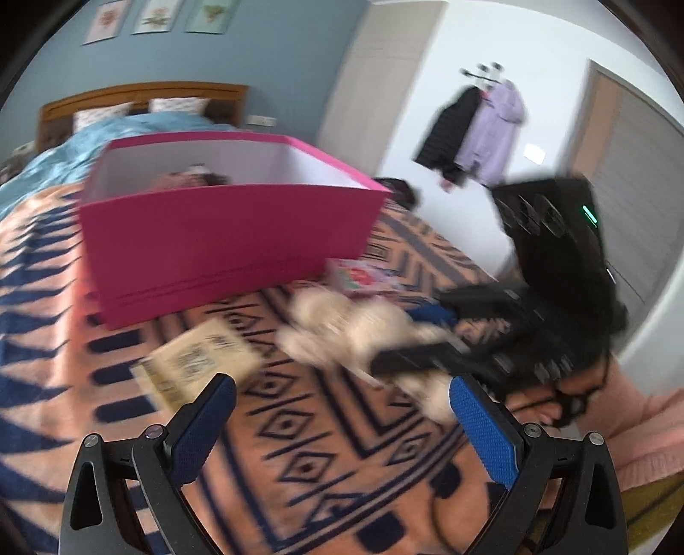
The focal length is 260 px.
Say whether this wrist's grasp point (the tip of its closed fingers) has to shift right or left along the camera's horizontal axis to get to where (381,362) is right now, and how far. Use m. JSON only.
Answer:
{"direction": "right", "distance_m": 0.020}

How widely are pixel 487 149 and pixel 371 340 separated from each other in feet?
4.95

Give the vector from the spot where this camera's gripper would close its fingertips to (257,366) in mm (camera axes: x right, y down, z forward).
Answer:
(-56, 7, 31)

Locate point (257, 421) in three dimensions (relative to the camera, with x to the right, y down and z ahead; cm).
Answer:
(-5.6, 7.8, 15.2)

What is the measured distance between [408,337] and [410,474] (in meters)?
0.10

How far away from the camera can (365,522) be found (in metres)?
0.12

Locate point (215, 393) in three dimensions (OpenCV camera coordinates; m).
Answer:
(-0.050, 0.036, 0.088)

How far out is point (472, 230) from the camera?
1.44 m

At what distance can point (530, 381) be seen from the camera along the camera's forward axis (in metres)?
0.10

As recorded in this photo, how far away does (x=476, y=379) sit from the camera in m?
0.11

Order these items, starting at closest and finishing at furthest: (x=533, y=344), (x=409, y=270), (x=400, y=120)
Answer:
1. (x=533, y=344)
2. (x=409, y=270)
3. (x=400, y=120)

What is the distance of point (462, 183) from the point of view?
1400 millimetres

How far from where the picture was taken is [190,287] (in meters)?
0.18

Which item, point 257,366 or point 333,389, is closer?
point 257,366

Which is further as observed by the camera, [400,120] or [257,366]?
[400,120]

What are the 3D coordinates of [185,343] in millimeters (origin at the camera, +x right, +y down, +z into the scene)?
(-102, 27, 147)

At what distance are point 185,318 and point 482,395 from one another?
8.30 inches

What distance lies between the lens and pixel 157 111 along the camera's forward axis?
3.490 feet

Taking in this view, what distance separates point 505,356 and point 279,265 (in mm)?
200

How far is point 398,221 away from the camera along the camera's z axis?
51.5 cm

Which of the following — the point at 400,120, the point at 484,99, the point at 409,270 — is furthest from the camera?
the point at 400,120

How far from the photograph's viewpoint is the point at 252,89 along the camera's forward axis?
152.8 centimetres

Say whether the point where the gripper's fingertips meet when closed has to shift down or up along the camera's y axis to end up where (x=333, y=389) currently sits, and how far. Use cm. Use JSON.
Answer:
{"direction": "down", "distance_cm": 3.1}

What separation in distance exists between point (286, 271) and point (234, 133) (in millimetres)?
250

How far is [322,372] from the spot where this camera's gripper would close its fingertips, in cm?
7.4

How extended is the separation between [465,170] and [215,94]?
1851 millimetres

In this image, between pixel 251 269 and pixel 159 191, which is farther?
pixel 251 269
